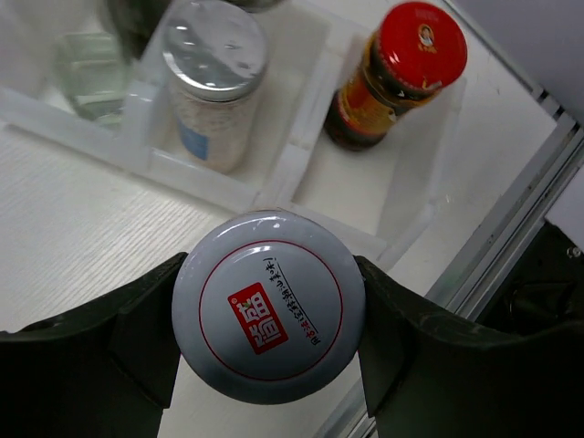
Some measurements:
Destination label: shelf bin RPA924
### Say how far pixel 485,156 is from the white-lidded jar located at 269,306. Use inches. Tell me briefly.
I get 15.2 inches.

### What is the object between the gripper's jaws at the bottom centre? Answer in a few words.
A container with a round lid

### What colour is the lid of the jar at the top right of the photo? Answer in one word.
Red

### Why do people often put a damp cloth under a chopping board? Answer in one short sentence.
It stops the board from slipping while they cut.

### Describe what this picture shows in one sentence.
A gripper holds a round-lidded container above a pale surface, with several jars standing in a divided white tray behind it.

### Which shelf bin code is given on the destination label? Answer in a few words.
RPA924

